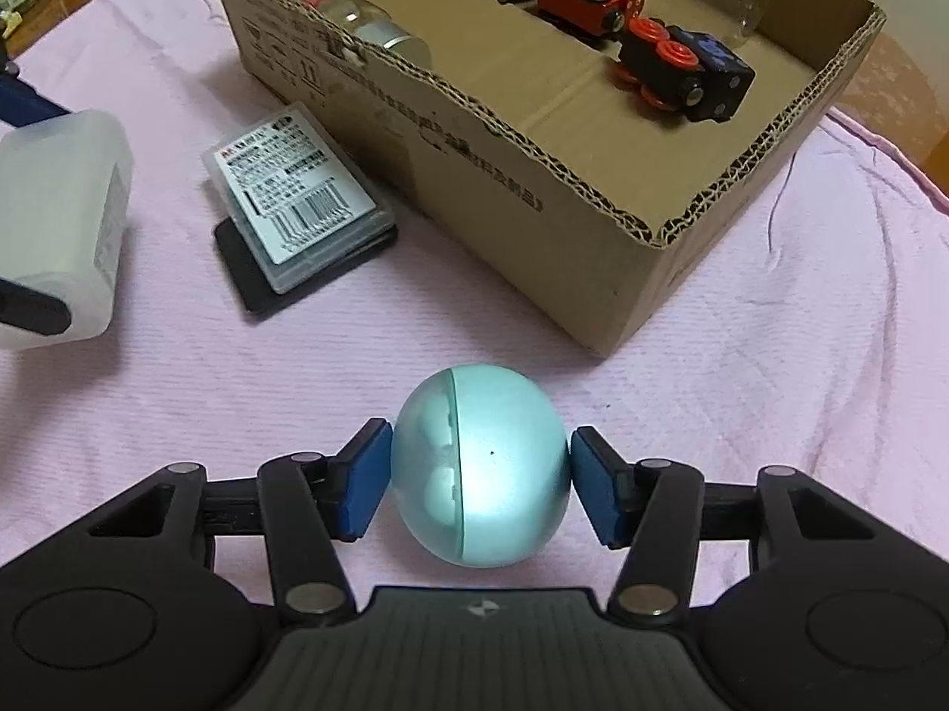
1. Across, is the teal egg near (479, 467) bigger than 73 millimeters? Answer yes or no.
no
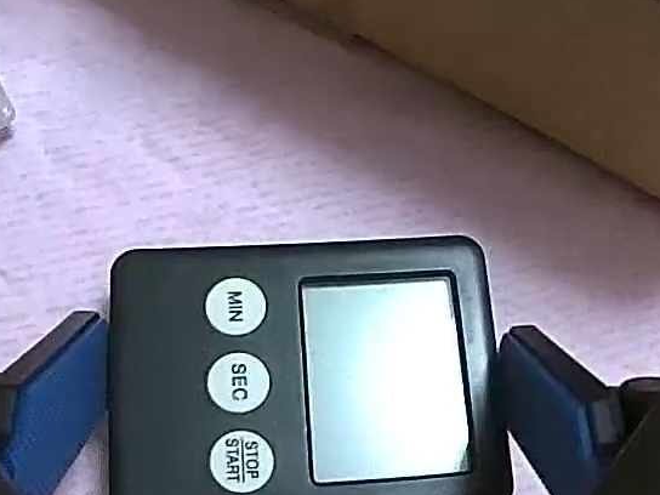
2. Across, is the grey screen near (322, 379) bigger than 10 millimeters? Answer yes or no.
yes
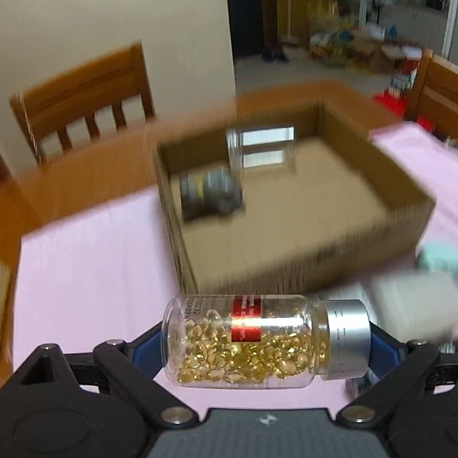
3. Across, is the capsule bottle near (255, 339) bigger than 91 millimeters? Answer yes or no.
no
